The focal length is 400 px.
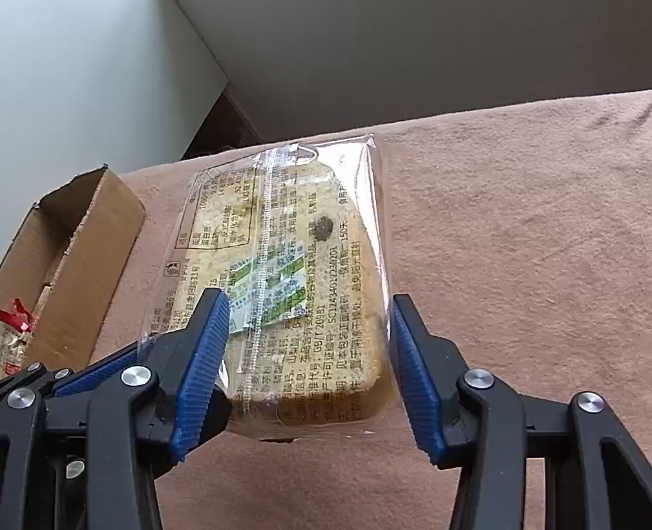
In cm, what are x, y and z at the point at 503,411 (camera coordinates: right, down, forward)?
(3.6, 3.1, 7.2)

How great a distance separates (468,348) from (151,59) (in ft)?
2.264

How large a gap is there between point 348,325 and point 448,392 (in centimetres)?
4.0

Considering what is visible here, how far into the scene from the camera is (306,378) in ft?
0.349

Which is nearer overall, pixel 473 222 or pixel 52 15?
pixel 473 222

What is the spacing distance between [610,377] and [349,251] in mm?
137

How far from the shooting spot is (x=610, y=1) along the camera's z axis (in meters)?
0.433

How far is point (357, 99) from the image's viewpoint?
763 millimetres

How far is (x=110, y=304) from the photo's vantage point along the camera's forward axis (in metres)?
0.312

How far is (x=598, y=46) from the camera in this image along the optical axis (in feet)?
1.685

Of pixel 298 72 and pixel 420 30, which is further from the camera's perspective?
pixel 298 72

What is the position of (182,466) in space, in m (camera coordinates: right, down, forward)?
(-0.080, 0.122, 0.202)

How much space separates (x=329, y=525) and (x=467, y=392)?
0.416ft

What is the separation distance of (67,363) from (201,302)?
0.766ft

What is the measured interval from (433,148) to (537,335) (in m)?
0.147

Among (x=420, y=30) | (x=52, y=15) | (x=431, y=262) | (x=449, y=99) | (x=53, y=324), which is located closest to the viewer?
(x=431, y=262)

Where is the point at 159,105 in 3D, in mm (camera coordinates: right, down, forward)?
(-298, -280, 626)

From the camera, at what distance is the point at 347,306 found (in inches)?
4.55

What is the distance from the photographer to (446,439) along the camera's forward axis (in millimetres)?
72

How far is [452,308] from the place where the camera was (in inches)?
7.71

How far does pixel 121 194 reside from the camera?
13.06 inches

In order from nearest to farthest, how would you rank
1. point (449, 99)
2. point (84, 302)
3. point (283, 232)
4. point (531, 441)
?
point (531, 441) → point (283, 232) → point (84, 302) → point (449, 99)

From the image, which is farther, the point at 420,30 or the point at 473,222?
the point at 420,30
